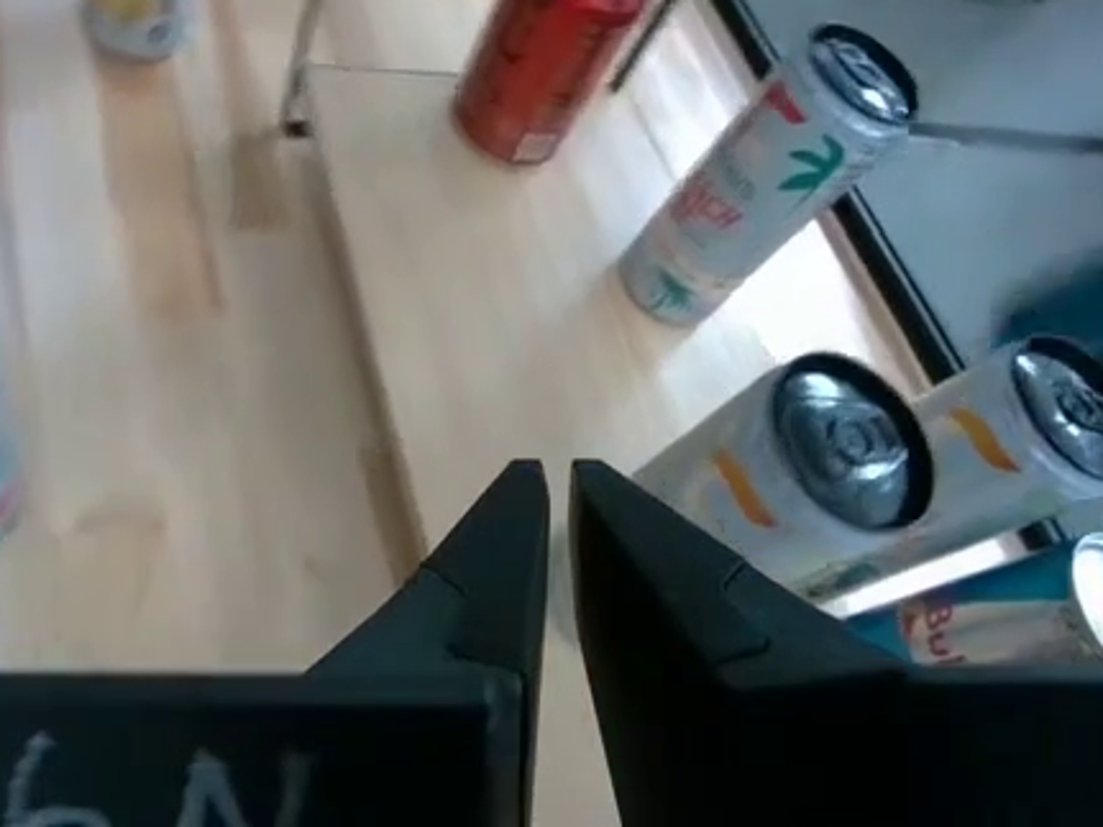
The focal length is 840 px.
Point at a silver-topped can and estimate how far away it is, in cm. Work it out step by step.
Location: (797, 472)
Edges: (737, 397), (856, 555)
Size in pixels = √((856 − 737)² + (555 − 397)²) = 198 px
True size ≈ 5.2 cm
Distance = focal length × true size ÷ size in pixels = 840 × 5.2 ÷ 198 = 22.1 cm
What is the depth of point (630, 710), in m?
0.08
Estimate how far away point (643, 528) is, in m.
0.08
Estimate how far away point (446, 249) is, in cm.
41.1
